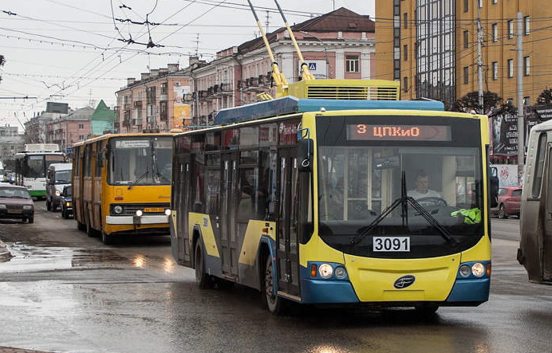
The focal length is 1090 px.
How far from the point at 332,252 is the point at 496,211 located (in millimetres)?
35483

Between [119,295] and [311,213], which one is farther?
[119,295]

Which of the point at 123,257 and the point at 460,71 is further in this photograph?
the point at 460,71

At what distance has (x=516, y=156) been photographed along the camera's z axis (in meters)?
63.3

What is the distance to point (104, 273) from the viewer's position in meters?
20.7

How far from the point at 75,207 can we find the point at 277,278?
1036 inches

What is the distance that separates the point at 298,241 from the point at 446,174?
190 centimetres

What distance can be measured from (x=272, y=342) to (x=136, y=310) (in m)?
3.53

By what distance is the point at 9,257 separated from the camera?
24.9 metres

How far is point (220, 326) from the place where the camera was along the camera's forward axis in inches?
512

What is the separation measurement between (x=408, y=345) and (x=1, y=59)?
54.2m

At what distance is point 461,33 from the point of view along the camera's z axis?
74.1 metres

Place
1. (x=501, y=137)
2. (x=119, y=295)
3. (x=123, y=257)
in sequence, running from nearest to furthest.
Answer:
(x=119, y=295) < (x=123, y=257) < (x=501, y=137)

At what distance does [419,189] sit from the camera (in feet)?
41.3

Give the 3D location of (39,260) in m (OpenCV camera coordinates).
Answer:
(-5.13, 1.83, 24.27)

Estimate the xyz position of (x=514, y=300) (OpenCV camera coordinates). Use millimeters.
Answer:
(3494, 1825, 15861)

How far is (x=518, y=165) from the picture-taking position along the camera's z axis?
46445 millimetres

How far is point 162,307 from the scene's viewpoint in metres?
15.0

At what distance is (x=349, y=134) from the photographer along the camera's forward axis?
12.6 m

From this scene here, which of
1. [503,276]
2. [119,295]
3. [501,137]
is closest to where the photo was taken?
[119,295]

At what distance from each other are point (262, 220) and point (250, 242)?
708 millimetres

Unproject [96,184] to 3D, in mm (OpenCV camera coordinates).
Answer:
(-5110, 219, 31607)

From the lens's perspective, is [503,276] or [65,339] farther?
[503,276]
